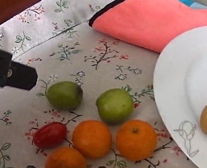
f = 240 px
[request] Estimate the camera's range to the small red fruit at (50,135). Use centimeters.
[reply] Around 19.4 cm
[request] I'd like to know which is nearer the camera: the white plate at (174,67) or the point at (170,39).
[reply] The white plate at (174,67)
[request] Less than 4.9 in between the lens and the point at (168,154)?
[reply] No
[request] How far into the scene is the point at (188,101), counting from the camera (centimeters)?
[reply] Around 20.8 cm
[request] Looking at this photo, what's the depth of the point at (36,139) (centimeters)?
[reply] Around 19.6 cm
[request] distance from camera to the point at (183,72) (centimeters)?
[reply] Around 23.2 cm
